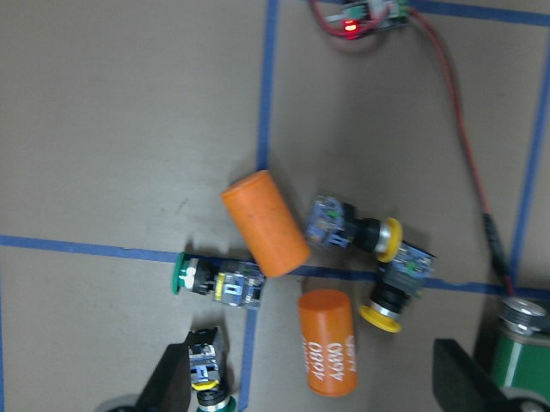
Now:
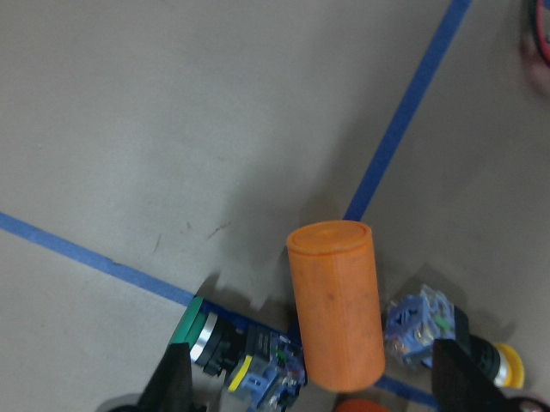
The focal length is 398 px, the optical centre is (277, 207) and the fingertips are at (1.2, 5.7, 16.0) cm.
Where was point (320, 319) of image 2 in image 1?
[251, 232]
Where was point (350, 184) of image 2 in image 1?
[250, 149]
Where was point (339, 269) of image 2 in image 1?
[248, 197]
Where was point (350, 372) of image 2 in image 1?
[282, 260]
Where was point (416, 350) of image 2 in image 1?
[322, 235]
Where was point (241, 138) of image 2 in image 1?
[175, 143]
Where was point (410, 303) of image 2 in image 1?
[312, 209]
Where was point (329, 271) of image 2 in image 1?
[243, 200]
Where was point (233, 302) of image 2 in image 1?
[208, 251]
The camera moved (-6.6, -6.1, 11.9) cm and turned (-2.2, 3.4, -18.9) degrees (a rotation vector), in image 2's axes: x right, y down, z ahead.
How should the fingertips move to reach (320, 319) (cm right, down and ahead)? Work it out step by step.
Same point in image 1: (251, 232)
Lens distortion: small
With the camera's turn undone = (251, 232) rotated by (2.2, -3.4, 18.9) degrees = (223, 203)
Disparity in y = 203 - 319 = -116 px
Pixels from centre = 203 - 207 = -4 px
Depth = (focal length · move down - pixels from centre · move ahead) / disparity = (398 · (-6.1) - (-4) · 11.9) / (-116) = (-2427.8 - (-47.6)) / (-116) = -2380.2 / (-116) = 20.5 cm
Right of the camera = (x - centre x) · depth / focal length = (320 - 277) · 20.5 / 398 = 2.2 cm
Down from the camera = (y - centre y) · depth / focal length = (319 - 207) · 20.5 / 398 = 5.8 cm
Offset = (right, down, depth) - fingertips = (2.2, 5.8, 20.5) - (1.2, 5.7, 16.0) = (1.0, 0.1, 4.5) cm
Between the fingers? no
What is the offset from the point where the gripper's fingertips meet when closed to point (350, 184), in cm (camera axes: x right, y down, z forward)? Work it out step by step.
Same point in image 1: (250, 149)
Lens distortion: small
With the camera's turn undone = (250, 149) rotated by (2.2, -3.4, 18.9) degrees = (249, 124)
Disparity in x = 249 - 350 = -101 px
Pixels from centre = 249 - 277 = -28 px
Depth = (focal length · move right - pixels from centre · move ahead) / disparity = (398 · (-6.6) - (-28) · 11.9) / (-101) = (-2626.8 - (-333.2)) / (-101) = -2293.6 / (-101) = 22.7 cm
Right of the camera = (x - centre x) · depth / focal length = (350 - 277) · 22.7 / 398 = 4.2 cm
Down from the camera = (y - centre y) · depth / focal length = (184 - 207) · 22.7 / 398 = -1.3 cm
Offset = (right, down, depth) - fingertips = (4.2, -1.3, 22.7) - (1.2, 5.7, 16.0) = (3.0, -7.0, 6.7) cm
Between the fingers? no
